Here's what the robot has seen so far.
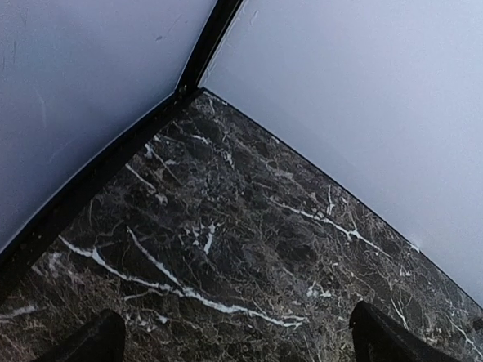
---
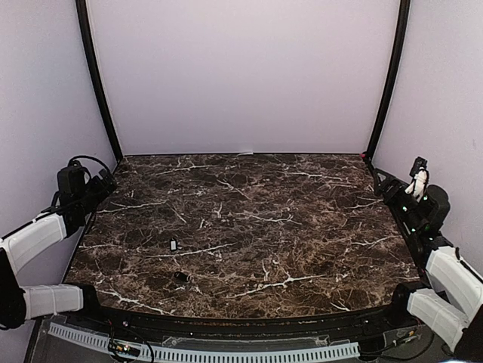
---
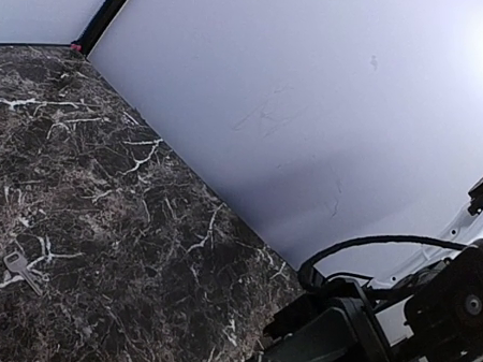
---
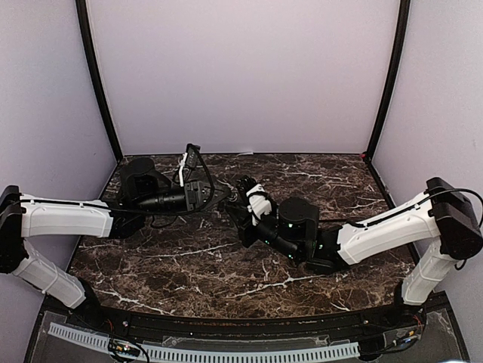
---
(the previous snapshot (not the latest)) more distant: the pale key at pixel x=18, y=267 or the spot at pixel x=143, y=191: the spot at pixel x=143, y=191
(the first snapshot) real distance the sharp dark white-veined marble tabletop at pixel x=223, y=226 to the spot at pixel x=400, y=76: 0.36 m
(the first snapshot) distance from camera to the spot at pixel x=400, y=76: 0.38 m
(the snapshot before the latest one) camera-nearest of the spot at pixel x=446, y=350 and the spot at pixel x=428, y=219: the spot at pixel x=446, y=350
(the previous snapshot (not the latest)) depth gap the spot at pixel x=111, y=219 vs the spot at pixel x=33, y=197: 0.07 m
